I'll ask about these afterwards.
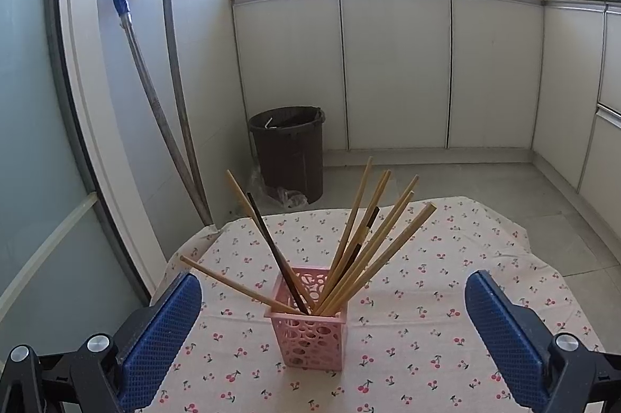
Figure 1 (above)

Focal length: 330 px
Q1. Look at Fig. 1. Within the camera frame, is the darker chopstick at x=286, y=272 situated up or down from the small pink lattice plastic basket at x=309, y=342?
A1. up

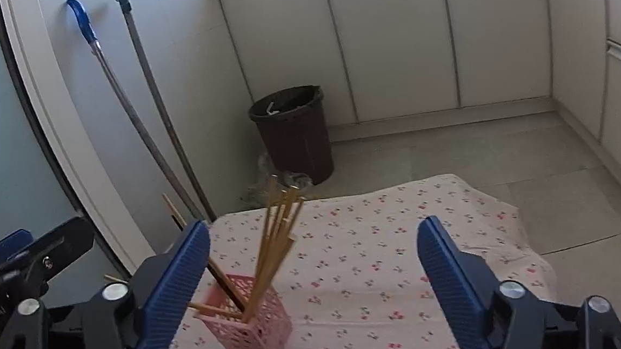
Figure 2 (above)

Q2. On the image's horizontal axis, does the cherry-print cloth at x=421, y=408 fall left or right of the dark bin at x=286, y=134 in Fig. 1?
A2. right

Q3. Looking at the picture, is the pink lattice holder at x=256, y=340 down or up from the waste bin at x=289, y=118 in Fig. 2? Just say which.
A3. down

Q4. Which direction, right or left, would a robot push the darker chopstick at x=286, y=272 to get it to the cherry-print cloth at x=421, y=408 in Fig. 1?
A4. right

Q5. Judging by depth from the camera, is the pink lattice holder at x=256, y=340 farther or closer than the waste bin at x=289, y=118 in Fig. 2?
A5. closer

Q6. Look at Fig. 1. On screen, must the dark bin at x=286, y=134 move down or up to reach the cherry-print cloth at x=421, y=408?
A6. down

